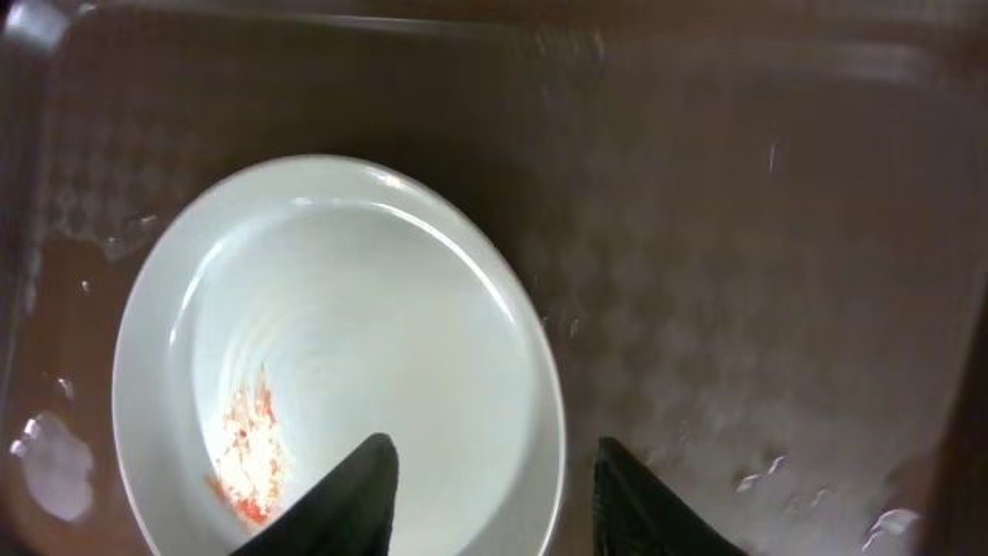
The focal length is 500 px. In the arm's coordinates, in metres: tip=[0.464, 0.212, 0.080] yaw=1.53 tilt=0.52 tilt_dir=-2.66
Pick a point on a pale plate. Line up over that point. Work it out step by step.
Pale plate: at (324, 278)
Going straight down, the gripper lands at: (553, 383)
Gap right in the image ≈ -0.093 m
Gap up in the image ≈ 0.035 m
Image right, in the arm's axes = (cos(yaw), sin(yaw)) = (cos(1.53), sin(1.53)) = (0.041, 0.999)
Image up, in the arm's axes = (-sin(yaw), cos(yaw)) = (-0.999, 0.041)
Move = gap right * image right + gap up * image up = -0.093 * (0.041, 0.999) + 0.035 * (-0.999, 0.041) = (-0.039, -0.091) m
Goal = tip + move = (0.464, 0.212) + (-0.039, -0.091) = (0.425, 0.121) m
Distance to move = sqrt((-0.039)^2 + (-0.091)^2) = 0.099 m
Lined up already (within 0.02 m)? 0.099 >= 0.02, so no
